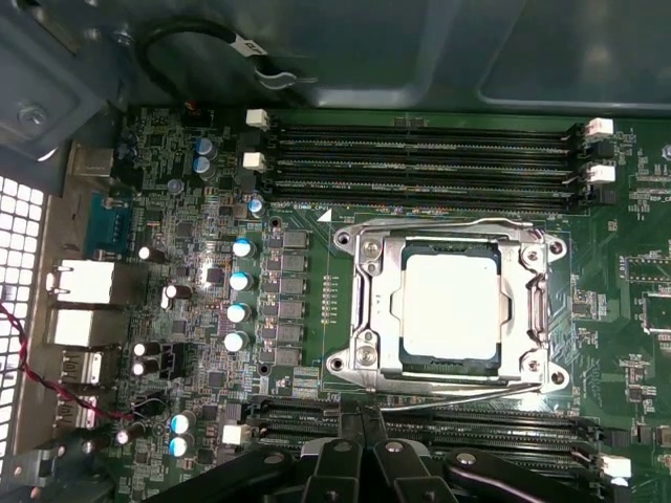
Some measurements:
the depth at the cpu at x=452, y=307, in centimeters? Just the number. 17.4
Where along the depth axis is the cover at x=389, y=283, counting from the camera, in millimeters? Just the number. 179
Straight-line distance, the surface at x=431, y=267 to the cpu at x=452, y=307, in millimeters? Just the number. 19
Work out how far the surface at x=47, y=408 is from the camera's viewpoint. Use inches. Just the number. 6.5
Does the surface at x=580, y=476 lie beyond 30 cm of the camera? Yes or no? No.
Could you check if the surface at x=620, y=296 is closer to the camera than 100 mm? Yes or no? No.
